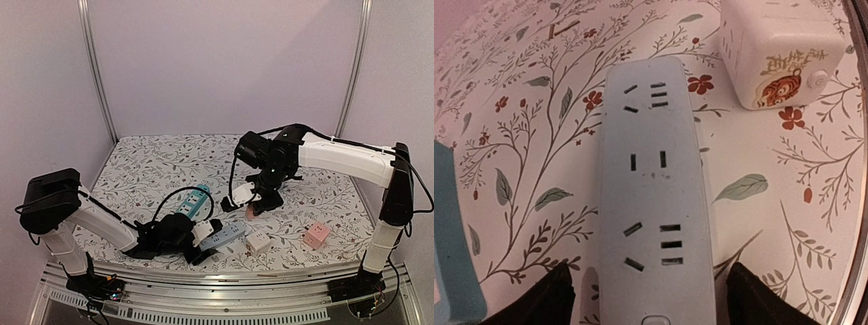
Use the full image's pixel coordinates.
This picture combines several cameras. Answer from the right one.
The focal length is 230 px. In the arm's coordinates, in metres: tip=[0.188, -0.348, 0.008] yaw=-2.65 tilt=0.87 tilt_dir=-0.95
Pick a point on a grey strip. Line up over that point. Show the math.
Grey strip: pixel (654, 196)
Going straight down, the gripper lands at: (649, 278)
Error right in the picture ≈ 0.005 m
Error up in the picture ≈ 0.033 m
Picture right, in the arm's axes = (cos(yaw), sin(yaw)) = (cos(-2.65), sin(-2.65)) = (-0.882, -0.472)
Picture up, in the arm's axes = (-sin(yaw), cos(yaw)) = (0.472, -0.882)
Move = error right * picture right + error up * picture up = 0.005 * (-0.882, -0.472) + 0.033 * (0.472, -0.882) = (0.011, -0.031) m
Goal = tip + move = (0.188, -0.348) + (0.011, -0.031) = (0.199, -0.379) m
Length of the move = sqrt(0.011^2 + (-0.031)^2) = 0.033 m
Already lined up (within 0.02 m)? 0.033 >= 0.02, so no
